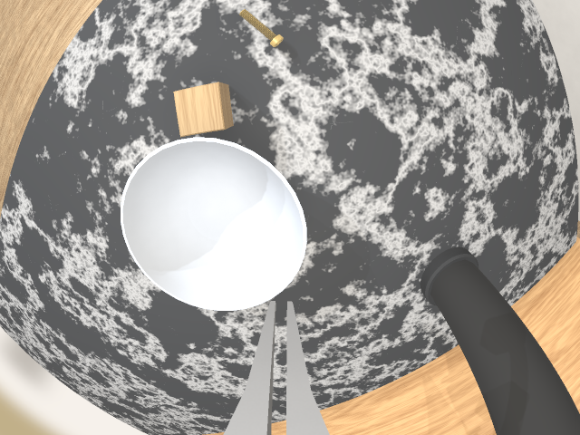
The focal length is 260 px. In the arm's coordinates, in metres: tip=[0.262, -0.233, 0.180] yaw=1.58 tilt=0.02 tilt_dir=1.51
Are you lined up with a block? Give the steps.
Block: pixel (203, 109)
Spot straight below the gripper: (282, 207)
Error right in the image ≈ -0.062 m
Error up in the image ≈ 0.092 m
Image right, in the arm's axes = (cos(yaw), sin(yaw)) = (cos(1.58), sin(1.58)) = (-0.009, 1.000)
Image up, in the arm's axes = (-sin(yaw), cos(yaw)) = (-1.000, -0.009)
Move = error right × image right + error up × image up = -0.062 × (-0.009, 1.000) + 0.092 × (-1.000, -0.009) = (-0.091, -0.063) m
Target = tip + move = (0.262, -0.233) + (-0.091, -0.063) = (0.171, -0.296) m
Length of the move = √((-0.091)² + (-0.063)²) = 0.111 m
Lined up (within 0.02 m)? 0.111 ≥ 0.02, so no
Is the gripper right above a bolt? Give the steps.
Bolt: pixel (262, 28)
Spot straight below the gripper: (282, 207)
Error right in the image ≈ -0.016 m
Error up in the image ≈ 0.163 m
Image right, in the arm's axes = (cos(yaw), sin(yaw)) = (cos(1.58), sin(1.58)) = (-0.009, 1.000)
Image up, in the arm's axes = (-sin(yaw), cos(yaw)) = (-1.000, -0.009)
Move = error right × image right + error up × image up = -0.016 × (-0.009, 1.000) + 0.163 × (-1.000, -0.009) = (-0.163, -0.017) m
Target = tip + move = (0.262, -0.233) + (-0.163, -0.017) = (0.099, -0.250) m
Length of the move = √((-0.163)² + (-0.017)²) = 0.164 m
Lined up (within 0.02 m)? 0.164 ≥ 0.02, so no
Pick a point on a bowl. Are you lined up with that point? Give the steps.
Bowl: pixel (213, 224)
Spot straight below the gripper: (282, 207)
Error right in the image ≈ -0.074 m
Error up in the image ≈ -0.027 m
Image right, in the arm's axes = (cos(yaw), sin(yaw)) = (cos(1.58), sin(1.58)) = (-0.009, 1.000)
Image up, in the arm's axes = (-sin(yaw), cos(yaw)) = (-1.000, -0.009)
Move = error right × image right + error up × image up = -0.074 × (-0.009, 1.000) + (-0.027) × (-1.000, -0.009) = (0.028, -0.074) m
Target = tip + move = (0.262, -0.233) + (0.028, -0.074) = (0.290, -0.307) m
Length of the move = √(0.028² + (-0.074)²) = 0.079 m
Lined up (within 0.02 m)? 0.079 ≥ 0.02, so no
